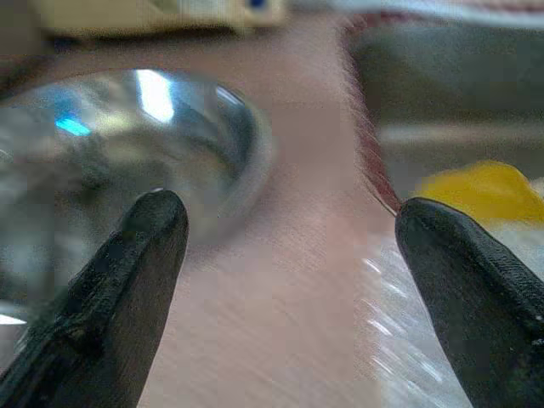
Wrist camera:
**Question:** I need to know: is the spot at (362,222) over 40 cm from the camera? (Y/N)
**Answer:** N

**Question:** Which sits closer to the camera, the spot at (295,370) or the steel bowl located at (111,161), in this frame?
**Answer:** the spot at (295,370)

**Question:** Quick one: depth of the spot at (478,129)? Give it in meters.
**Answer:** 0.437 m

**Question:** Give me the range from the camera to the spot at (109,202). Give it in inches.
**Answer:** 7.3 in

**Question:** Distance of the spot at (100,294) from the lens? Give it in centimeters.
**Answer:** 6.0 cm

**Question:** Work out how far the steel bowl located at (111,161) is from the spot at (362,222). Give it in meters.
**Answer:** 0.151 m

